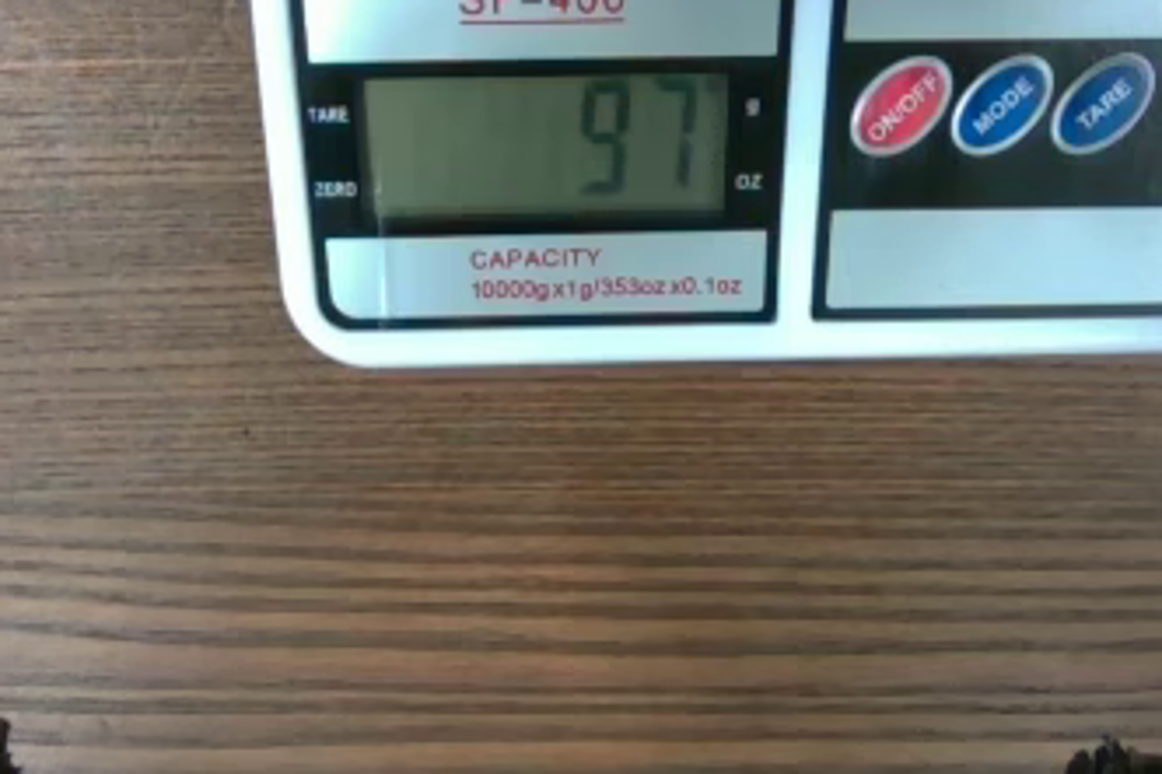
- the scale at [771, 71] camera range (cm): 15.7
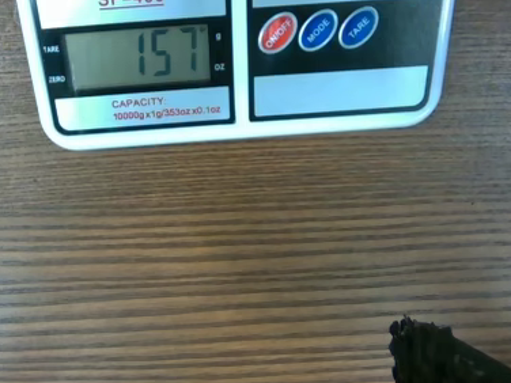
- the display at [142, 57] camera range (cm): 15.7
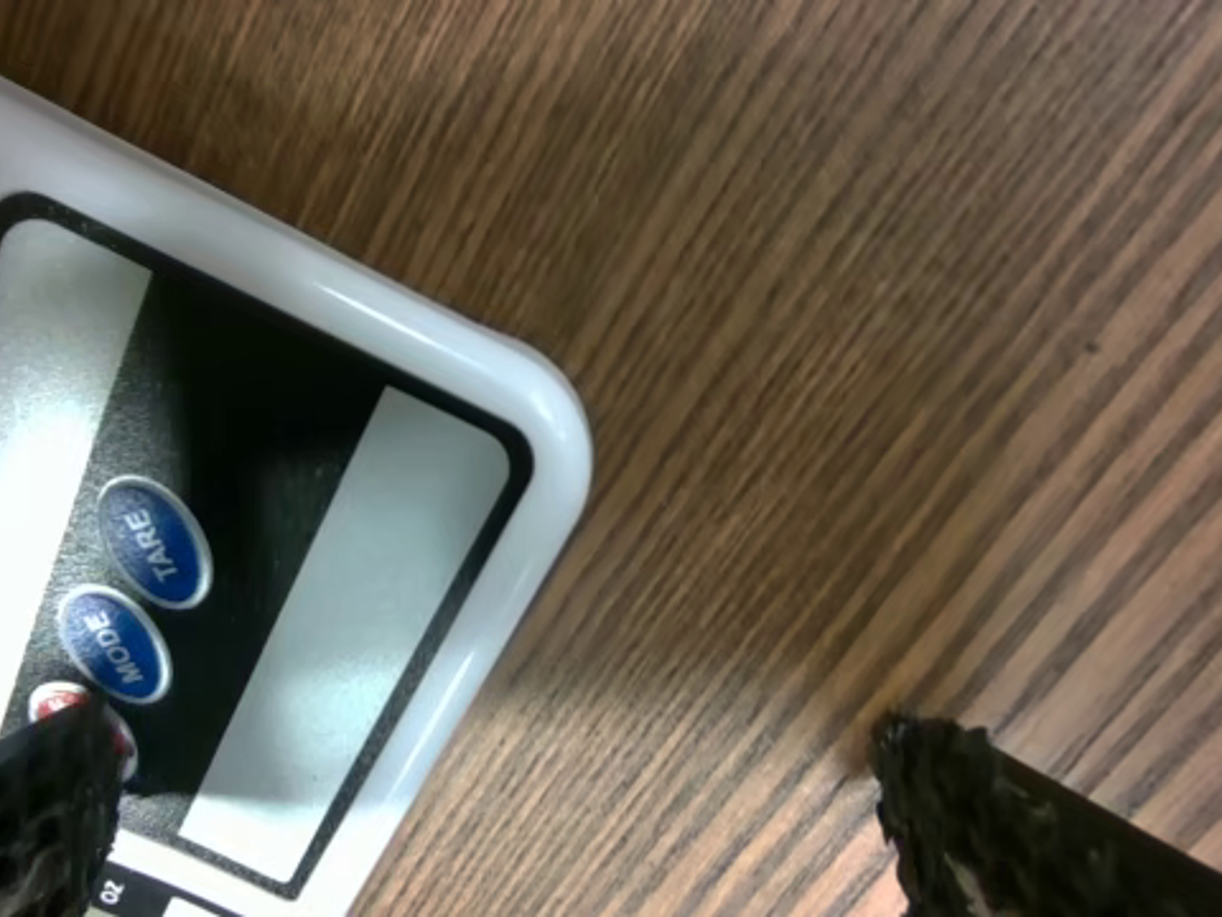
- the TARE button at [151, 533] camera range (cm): 8.3
